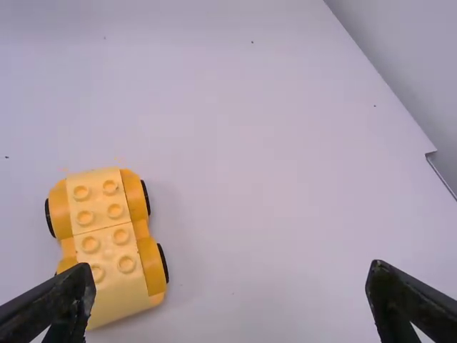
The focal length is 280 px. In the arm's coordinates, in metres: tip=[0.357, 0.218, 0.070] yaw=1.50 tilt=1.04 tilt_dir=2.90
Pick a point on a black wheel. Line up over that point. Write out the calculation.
Black wheel: pixel (46, 203)
Going straight down, the gripper lands at: (187, 312)
Gap right in the picture ≈ -0.094 m
Gap up in the picture ≈ 0.054 m
Picture right, in the arm's axes = (cos(yaw), sin(yaw)) = (cos(1.50), sin(1.50)) = (0.071, 0.997)
Picture up, in the arm's axes = (-sin(yaw), cos(yaw)) = (-0.997, 0.071)
Move = gap right * picture right + gap up * picture up = -0.094 * (0.071, 0.997) + 0.054 * (-0.997, 0.071) = (-0.061, -0.090) m
New position = tip + move = (0.357, 0.218) + (-0.061, -0.090) = (0.296, 0.128) m
Length of the move = sqrt((-0.061)^2 + (-0.090)^2) = 0.109 m
Lined up already (within 0.02 m)? 0.109 >= 0.02, so no
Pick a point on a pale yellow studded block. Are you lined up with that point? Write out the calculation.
Pale yellow studded block: pixel (97, 201)
Going straight down, the gripper lands at: (187, 312)
Gap right in the picture ≈ -0.063 m
Gap up in the picture ≈ 0.053 m
Picture right, in the arm's axes = (cos(yaw), sin(yaw)) = (cos(1.50), sin(1.50)) = (0.071, 0.997)
Picture up, in the arm's axes = (-sin(yaw), cos(yaw)) = (-0.997, 0.071)
Move = gap right * picture right + gap up * picture up = -0.063 * (0.071, 0.997) + 0.053 * (-0.997, 0.071) = (-0.057, -0.059) m
New position = tip + move = (0.357, 0.218) + (-0.057, -0.059) = (0.300, 0.159) m
Length of the move = sqrt((-0.057)^2 + (-0.059)^2) = 0.082 m
Lined up (within 0.02 m)? 0.082 >= 0.02, so no
